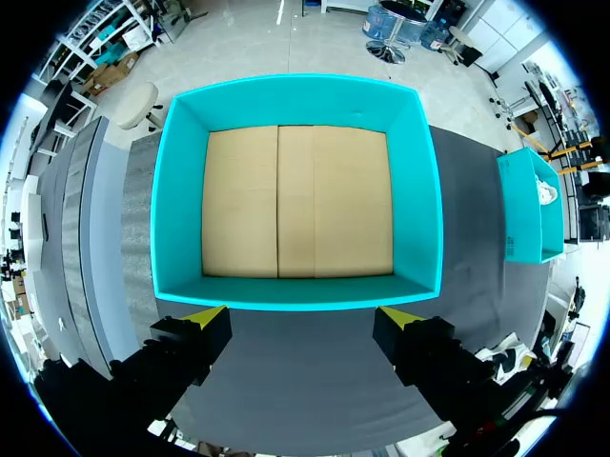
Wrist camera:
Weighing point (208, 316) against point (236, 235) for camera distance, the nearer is point (208, 316).
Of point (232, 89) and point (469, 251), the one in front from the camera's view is point (232, 89).
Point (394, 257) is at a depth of 34 centimetres.
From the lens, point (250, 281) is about 31 centimetres away.
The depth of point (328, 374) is 34 centimetres.
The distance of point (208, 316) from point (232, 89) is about 29 centimetres.
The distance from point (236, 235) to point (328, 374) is 34 centimetres.
